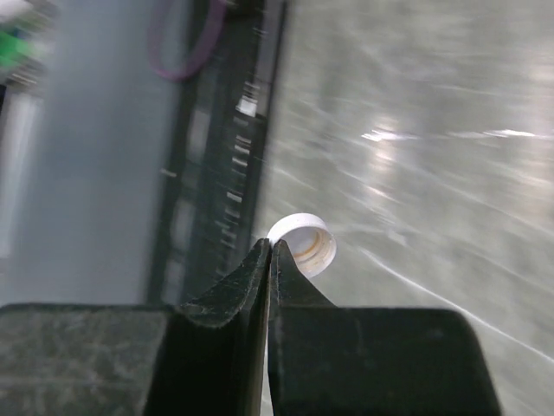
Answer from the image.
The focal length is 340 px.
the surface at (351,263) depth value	28.8 centimeters
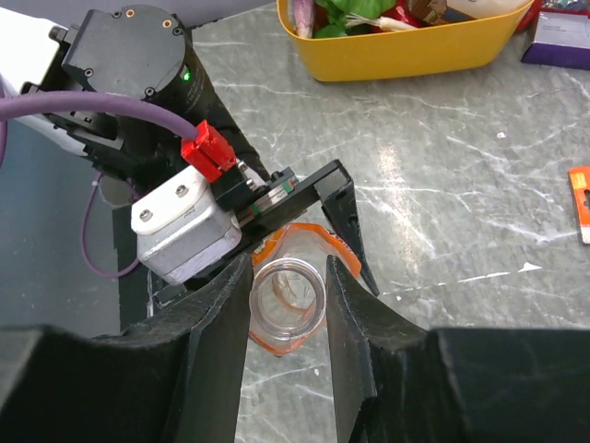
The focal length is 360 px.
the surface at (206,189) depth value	16.2 centimeters
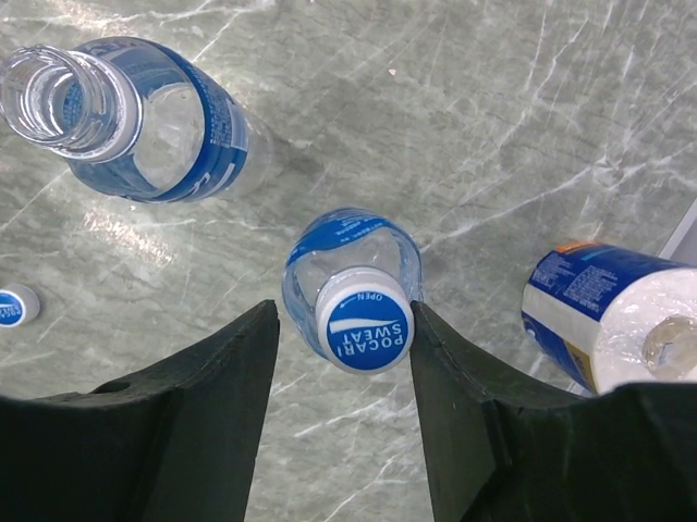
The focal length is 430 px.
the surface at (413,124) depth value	32.2 centimeters
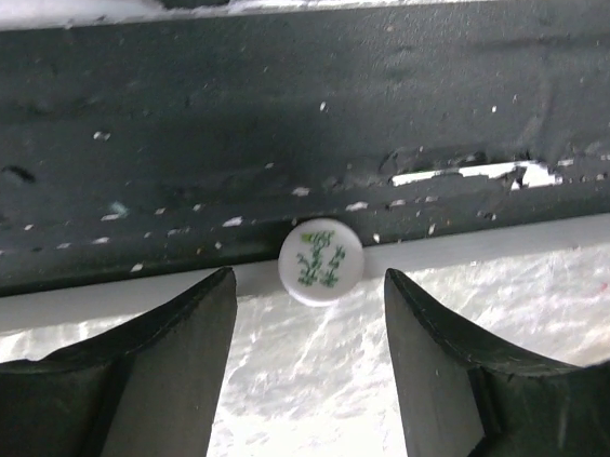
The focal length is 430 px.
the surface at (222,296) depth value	12.9 centimeters
